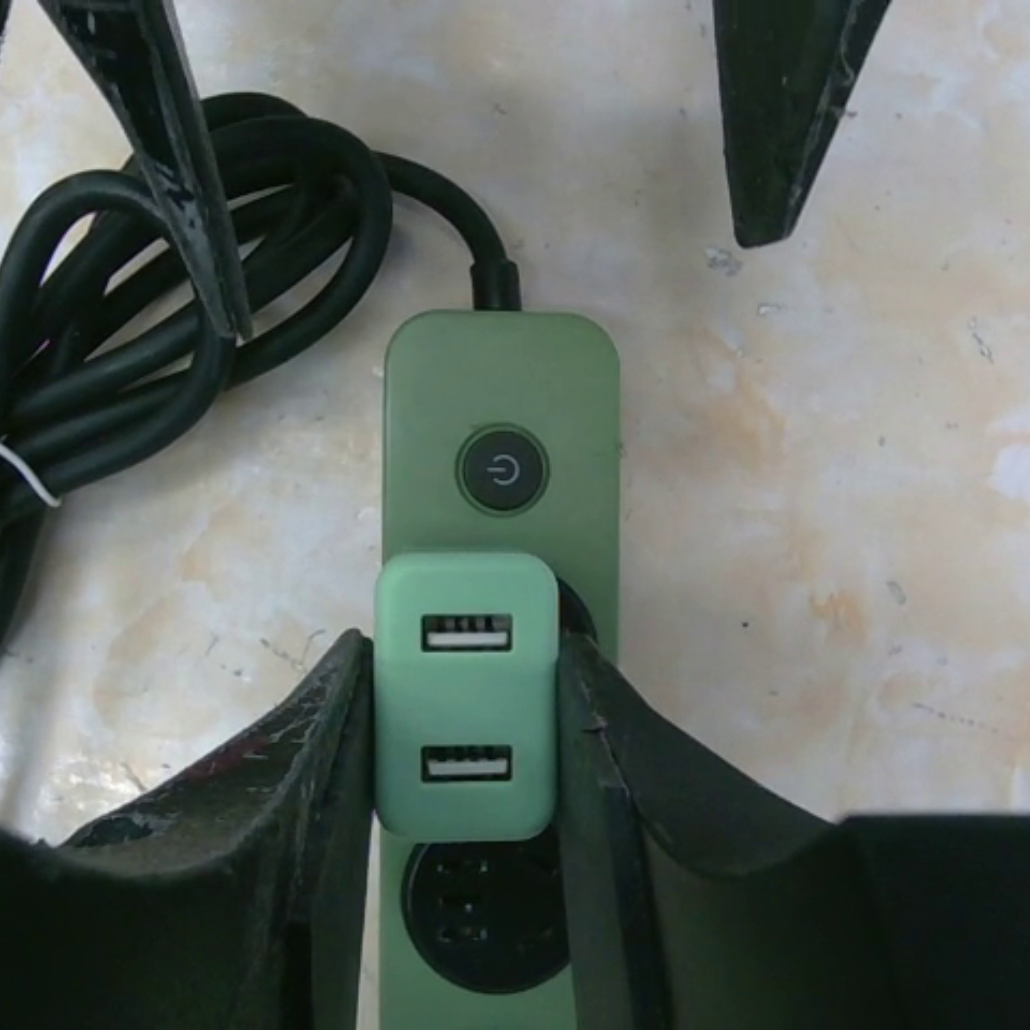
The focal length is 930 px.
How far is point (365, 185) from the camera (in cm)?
17.6
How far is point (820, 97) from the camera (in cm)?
13.4
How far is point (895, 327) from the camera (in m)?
0.214
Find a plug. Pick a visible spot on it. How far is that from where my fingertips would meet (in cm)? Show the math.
Where the fingertips would meet: pixel (475, 649), depth ≈ 14.9 cm
Plug: pixel (464, 698), depth ≈ 12.6 cm
Ahead = object depth − fingertip depth = 12.6 − 14.9 = -2.3 cm
Right of the fingertips ≈ -0.1 cm
Down from the fingertips ≈ 0.4 cm
Distance = √(ahead² + right² + down²) = √((-2.3)² + (-0.1)² + 0.4²) = 2.3 cm
